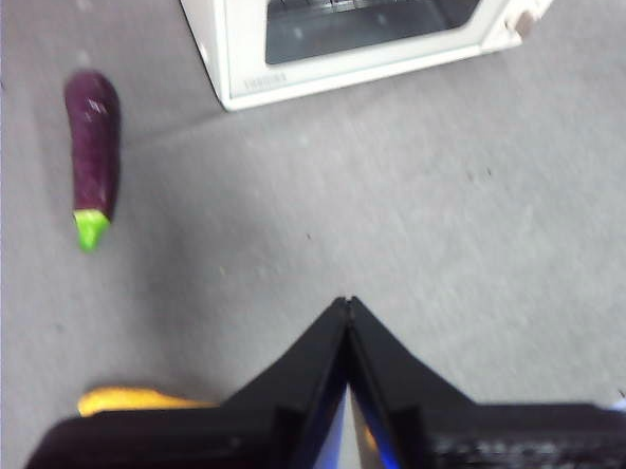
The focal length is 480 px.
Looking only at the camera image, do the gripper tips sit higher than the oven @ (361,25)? No
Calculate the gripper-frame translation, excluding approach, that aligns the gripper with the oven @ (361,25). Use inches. 0.5 inches right; 3.2 inches up
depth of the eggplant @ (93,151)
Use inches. About 16.8 inches
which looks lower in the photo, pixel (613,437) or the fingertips Pixel (613,437)
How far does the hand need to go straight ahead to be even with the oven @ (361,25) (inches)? About 15.9 inches
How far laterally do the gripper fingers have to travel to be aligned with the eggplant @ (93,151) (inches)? 8.8 inches left
